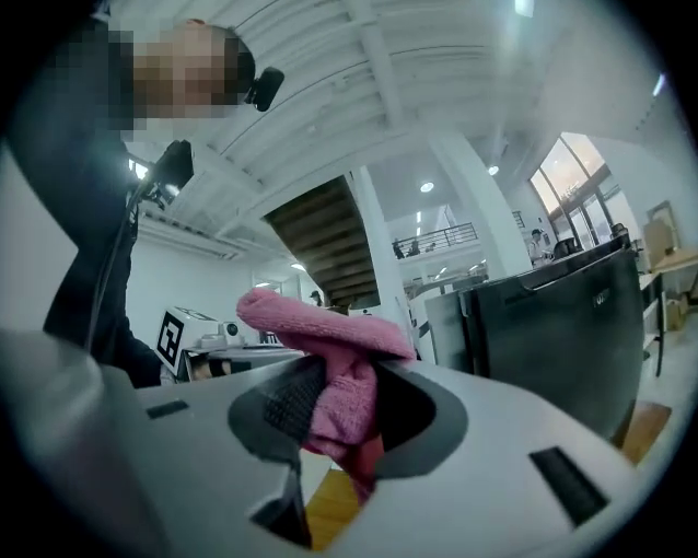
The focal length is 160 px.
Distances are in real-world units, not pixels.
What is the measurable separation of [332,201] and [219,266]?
241.2 cm

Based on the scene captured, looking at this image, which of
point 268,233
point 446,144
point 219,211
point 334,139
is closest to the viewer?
point 446,144

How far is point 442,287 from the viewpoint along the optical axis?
1.371 m

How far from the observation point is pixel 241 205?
1938 mm

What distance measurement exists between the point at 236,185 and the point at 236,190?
327 millimetres

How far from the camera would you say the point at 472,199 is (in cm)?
98.6

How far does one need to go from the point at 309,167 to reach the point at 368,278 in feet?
6.717

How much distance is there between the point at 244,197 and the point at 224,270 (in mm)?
1606

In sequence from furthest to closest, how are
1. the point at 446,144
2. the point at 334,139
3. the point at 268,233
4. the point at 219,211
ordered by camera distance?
the point at 268,233 > the point at 219,211 > the point at 334,139 > the point at 446,144

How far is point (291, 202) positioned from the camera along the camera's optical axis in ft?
6.754

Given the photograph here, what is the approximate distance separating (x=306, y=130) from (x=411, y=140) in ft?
3.356

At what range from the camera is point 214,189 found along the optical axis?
1588 mm

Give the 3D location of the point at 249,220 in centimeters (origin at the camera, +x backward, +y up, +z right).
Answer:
(-203.3, 82.2, -139.0)

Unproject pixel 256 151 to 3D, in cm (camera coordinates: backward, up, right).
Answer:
(-132.9, 134.0, -96.7)

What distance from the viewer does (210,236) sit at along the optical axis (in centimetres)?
220.9

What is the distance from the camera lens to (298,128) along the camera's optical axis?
1.211m

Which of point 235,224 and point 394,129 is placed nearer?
point 394,129

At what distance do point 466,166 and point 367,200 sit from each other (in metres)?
0.900

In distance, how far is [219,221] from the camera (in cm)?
209.0

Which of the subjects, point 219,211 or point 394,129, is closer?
point 394,129

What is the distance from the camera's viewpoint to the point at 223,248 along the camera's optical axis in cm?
240.6

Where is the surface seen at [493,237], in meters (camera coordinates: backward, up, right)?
(-0.857, 0.262, 0.942)

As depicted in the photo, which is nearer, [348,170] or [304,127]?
[304,127]
